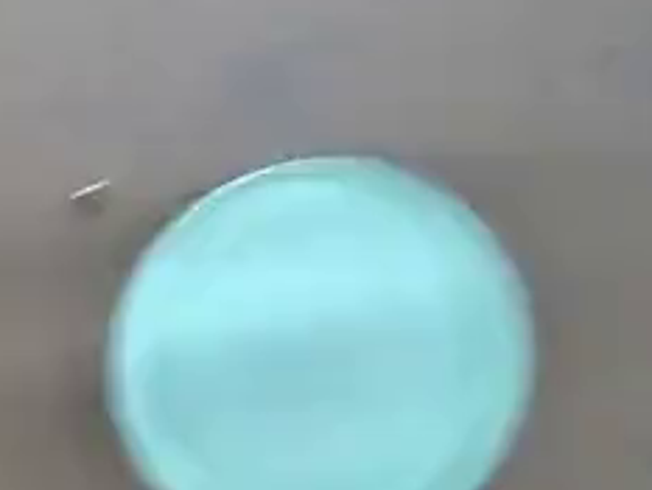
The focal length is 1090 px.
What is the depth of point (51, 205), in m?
0.491
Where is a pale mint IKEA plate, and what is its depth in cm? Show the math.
Position in the image: (323, 357)
Edge pixels: (107, 358), (533, 358)
Size in the image = 533 − 107 = 426 px
Actual size ≈ 19.0 cm
Depth = focal length × actual size ÷ size in the image = 1090 × 19.0 ÷ 426 = 48.6 cm
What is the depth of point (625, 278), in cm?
49.4
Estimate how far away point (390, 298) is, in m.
0.494
